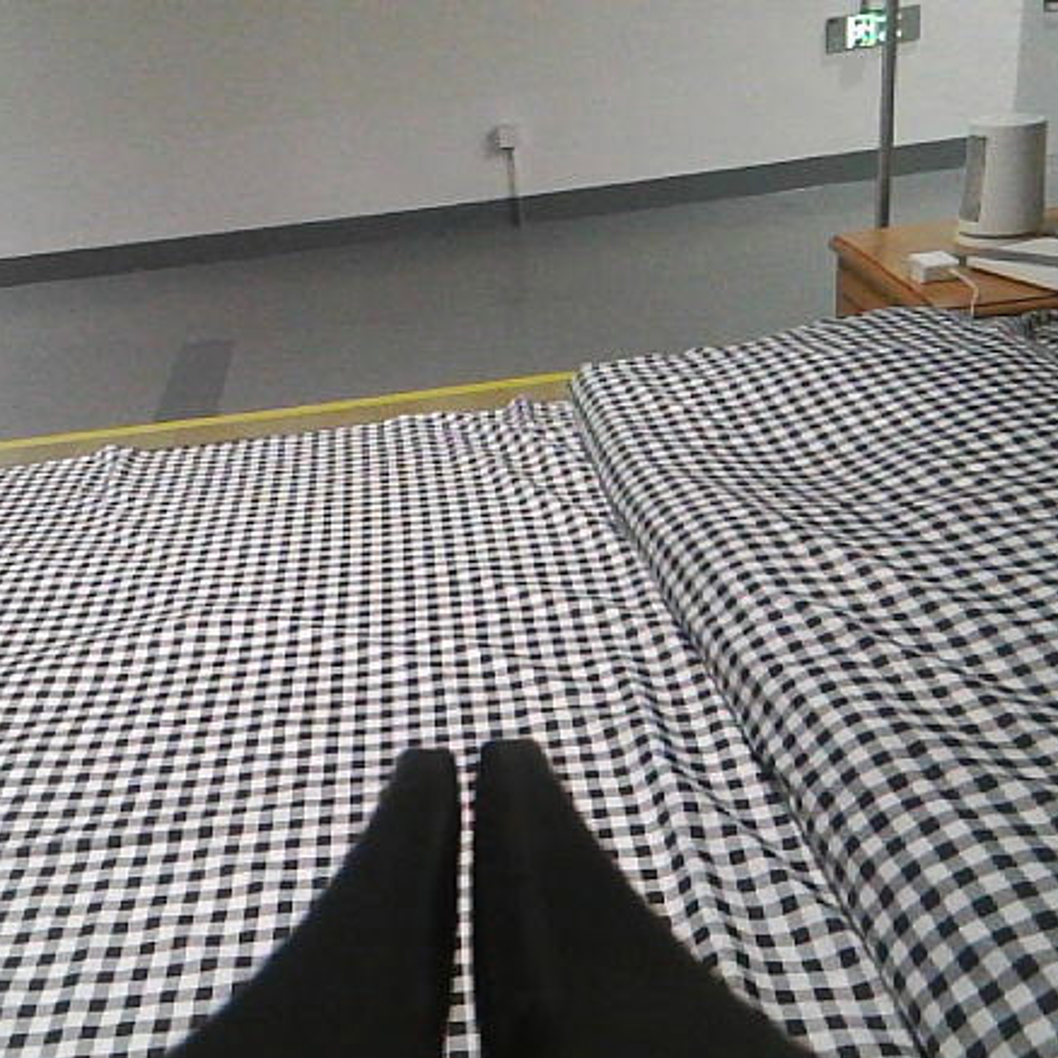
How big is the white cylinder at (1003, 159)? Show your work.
Physical span ≈ 18.0 cm
Opposite edges: (1001, 238), (1005, 115)
Apparent span = √((1005 − 1001)² + (238 − 115)²) = 123 px
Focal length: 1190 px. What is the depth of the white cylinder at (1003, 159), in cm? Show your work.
Depth = focal length × physical span / apparent span = 1190 × 18.0 / 123 = 174.1 cm
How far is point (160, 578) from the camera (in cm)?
116.3
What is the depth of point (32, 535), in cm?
130.2
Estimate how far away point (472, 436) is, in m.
1.414
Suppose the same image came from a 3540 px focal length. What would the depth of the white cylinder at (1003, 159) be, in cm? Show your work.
Depth = focal length × physical span / apparent span = 3540 × 18.0 / 123 = 518.0 cm
